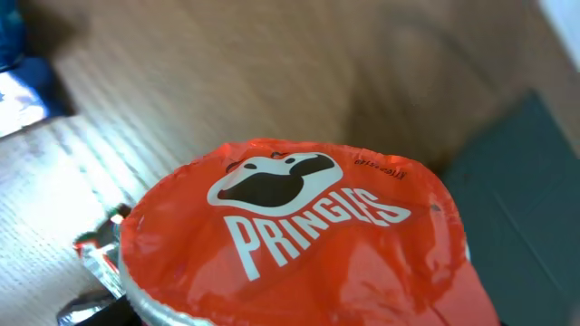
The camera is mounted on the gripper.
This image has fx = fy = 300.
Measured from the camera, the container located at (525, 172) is 24.4 cm away.
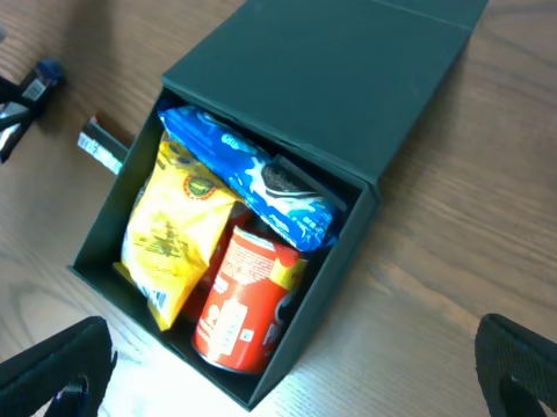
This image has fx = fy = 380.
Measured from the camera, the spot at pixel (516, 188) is 29.3 cm away.
